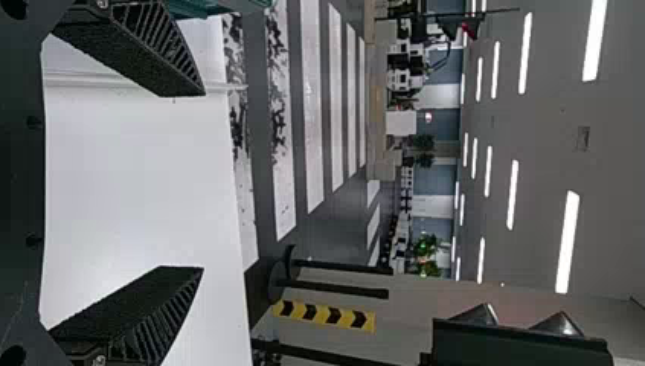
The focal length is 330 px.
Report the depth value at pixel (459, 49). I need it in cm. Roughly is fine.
Approximately 1155 cm
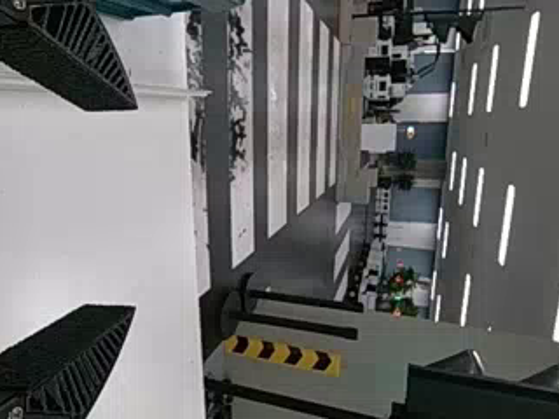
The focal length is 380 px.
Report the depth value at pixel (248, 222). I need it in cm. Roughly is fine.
Approximately 288 cm
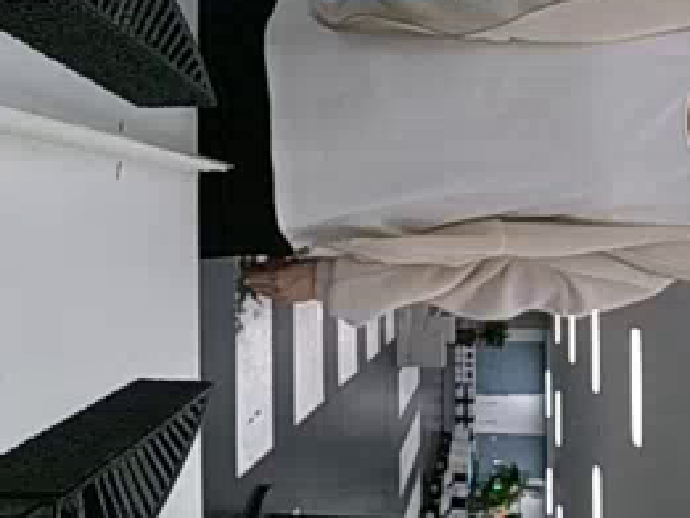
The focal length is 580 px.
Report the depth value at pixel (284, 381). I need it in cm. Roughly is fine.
Approximately 309 cm
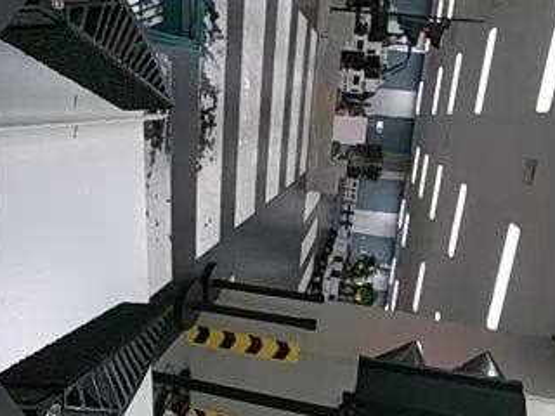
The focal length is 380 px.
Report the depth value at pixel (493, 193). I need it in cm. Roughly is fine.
Approximately 454 cm
